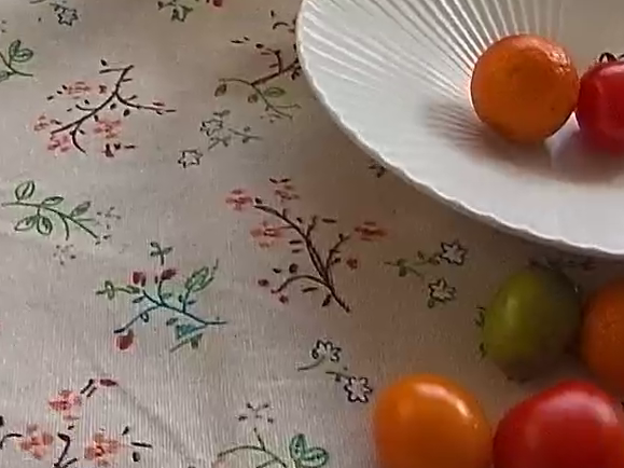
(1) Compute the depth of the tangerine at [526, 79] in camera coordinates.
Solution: ~11.1 inches
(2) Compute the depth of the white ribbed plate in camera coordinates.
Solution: ~12.4 inches
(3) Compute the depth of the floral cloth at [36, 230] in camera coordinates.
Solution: ~10.6 inches
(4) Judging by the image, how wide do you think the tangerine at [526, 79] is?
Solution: ~1.6 inches
